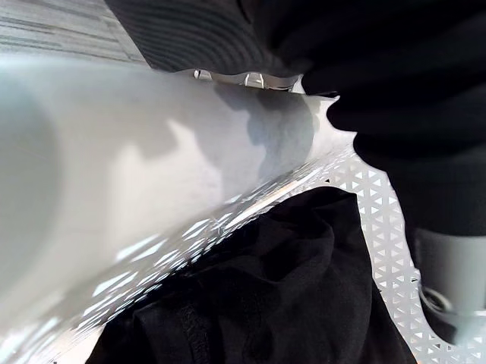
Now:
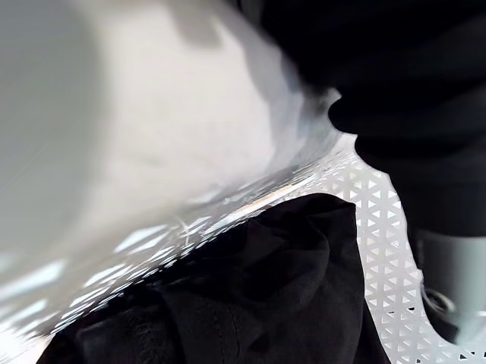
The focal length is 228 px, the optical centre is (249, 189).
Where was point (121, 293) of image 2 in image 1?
[160, 284]
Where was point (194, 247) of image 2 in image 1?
[215, 242]
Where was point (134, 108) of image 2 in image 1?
[186, 152]
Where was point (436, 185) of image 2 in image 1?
on the gripper
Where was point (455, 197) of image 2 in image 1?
on the gripper
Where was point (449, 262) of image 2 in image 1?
on the gripper
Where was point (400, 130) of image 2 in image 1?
on the gripper
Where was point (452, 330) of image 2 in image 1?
on the gripper
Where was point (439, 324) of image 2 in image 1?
on the gripper
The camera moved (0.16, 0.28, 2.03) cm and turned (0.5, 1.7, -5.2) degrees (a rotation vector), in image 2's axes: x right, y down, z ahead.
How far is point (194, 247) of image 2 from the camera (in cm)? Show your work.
In image 1: (215, 242)
Lens distortion: small
Without the rotation = (215, 242) rotated by (-0.5, -1.7, 5.2) degrees = (203, 241)
Disparity in x = 203 - 194 = 9 px, too small to triangulate
Estimated depth ≈ 12.8 cm
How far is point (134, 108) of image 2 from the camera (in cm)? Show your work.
In image 1: (186, 152)
Lens distortion: small
Without the rotation = (186, 152) rotated by (-0.5, -1.7, 5.2) degrees = (182, 148)
Disparity in x = 182 - 134 = 48 px
Pixels from centre = 182 - 249 = -67 px
Depth = (focal length × move right - pixels from centre × move ahead) / disparity = (228 × 0.16 - (-67) × 2.03) / 48 = (36.48 - (-136.01)) / 48 = 172.49 / 48 = 3.6 cm
